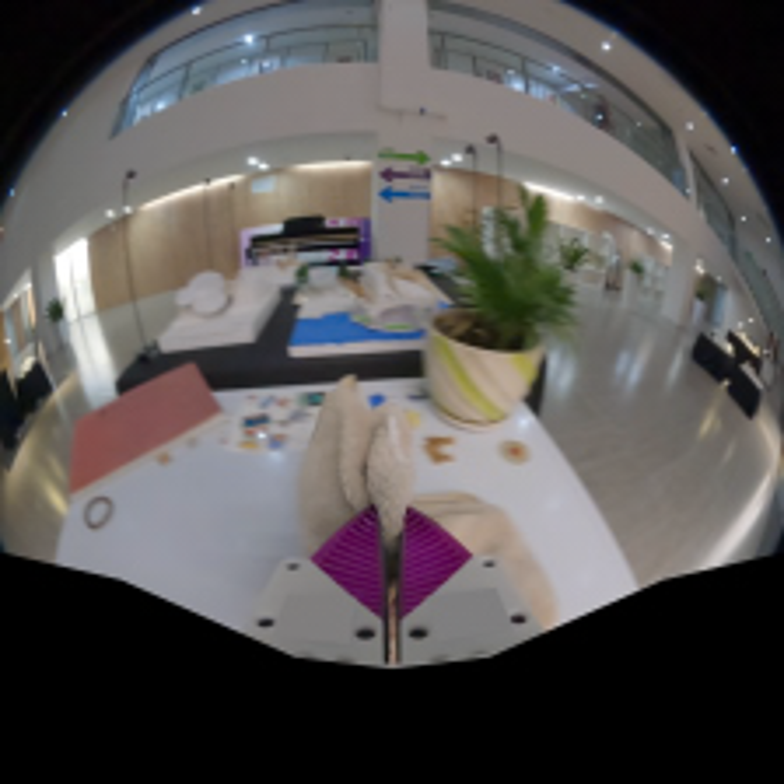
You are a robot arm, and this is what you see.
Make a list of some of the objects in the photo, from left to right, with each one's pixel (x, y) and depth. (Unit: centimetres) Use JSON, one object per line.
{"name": "white plush toy", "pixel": [204, 295], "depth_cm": 78.6}
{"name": "potted green plant", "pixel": [481, 355], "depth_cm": 36.7}
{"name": "beige cloth", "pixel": [484, 530], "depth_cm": 27.9}
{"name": "potted green plant", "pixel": [575, 253], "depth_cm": 378.4}

